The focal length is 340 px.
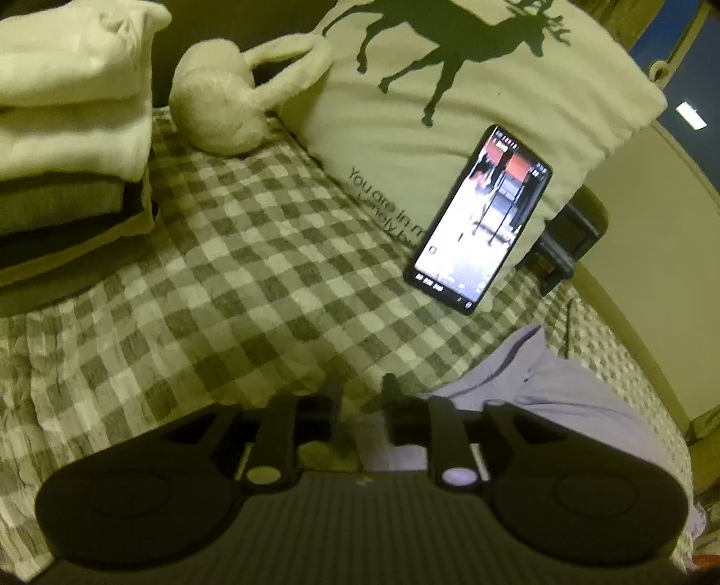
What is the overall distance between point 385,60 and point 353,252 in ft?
0.578

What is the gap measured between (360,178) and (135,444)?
26.4 centimetres

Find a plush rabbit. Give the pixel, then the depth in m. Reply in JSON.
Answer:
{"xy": [216, 108], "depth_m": 0.220}

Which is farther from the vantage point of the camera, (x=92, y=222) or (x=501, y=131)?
(x=501, y=131)

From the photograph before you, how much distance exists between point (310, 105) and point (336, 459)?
12.06 inches

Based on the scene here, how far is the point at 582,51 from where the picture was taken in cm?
19.4

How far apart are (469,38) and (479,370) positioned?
27.1 centimetres

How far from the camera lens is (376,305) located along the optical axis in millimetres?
228

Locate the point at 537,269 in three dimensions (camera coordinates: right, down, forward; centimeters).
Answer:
(24.2, -3.9, 41.3)

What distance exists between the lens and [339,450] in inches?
6.04

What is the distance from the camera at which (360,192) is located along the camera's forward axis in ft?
0.939

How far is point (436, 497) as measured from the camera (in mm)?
53

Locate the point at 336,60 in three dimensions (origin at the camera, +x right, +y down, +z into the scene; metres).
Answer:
(-0.023, -0.225, 0.259)

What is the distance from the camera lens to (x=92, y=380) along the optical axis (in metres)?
0.127

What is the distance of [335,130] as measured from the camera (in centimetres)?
28.0

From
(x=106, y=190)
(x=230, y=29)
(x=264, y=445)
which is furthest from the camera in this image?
(x=230, y=29)

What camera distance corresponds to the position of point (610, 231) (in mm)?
1409

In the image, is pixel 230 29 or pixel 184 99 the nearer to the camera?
pixel 184 99
